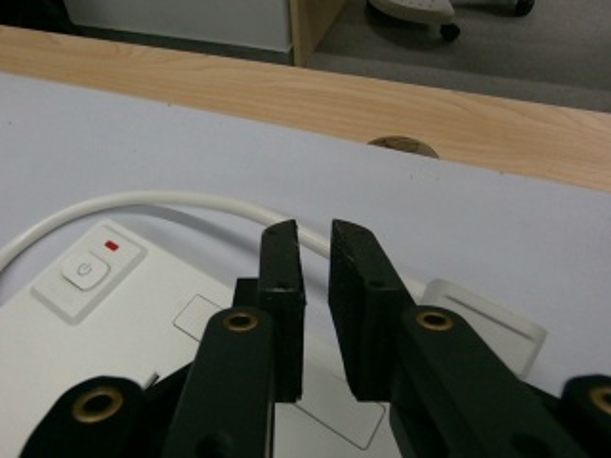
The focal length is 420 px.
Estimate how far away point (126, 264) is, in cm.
15.9
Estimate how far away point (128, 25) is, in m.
1.539
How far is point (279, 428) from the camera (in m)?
0.119
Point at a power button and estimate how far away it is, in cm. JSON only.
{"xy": [86, 270], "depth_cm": 15.8}
